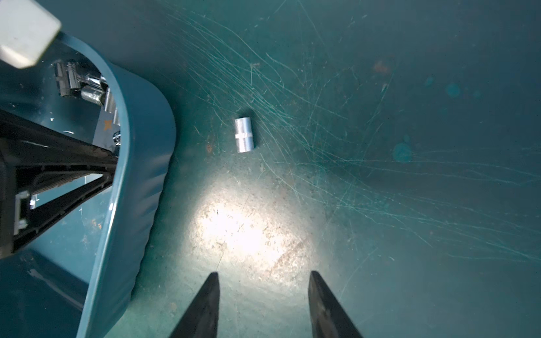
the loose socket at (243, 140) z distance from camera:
16 centimeters
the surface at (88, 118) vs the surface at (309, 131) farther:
the surface at (88, 118)
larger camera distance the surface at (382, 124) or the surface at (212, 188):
the surface at (212, 188)
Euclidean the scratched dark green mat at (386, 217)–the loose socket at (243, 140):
11 centimeters
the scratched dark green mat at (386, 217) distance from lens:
16 centimeters
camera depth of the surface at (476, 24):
14 centimeters
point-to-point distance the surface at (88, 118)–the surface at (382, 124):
24 centimeters
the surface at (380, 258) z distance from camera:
16 centimeters
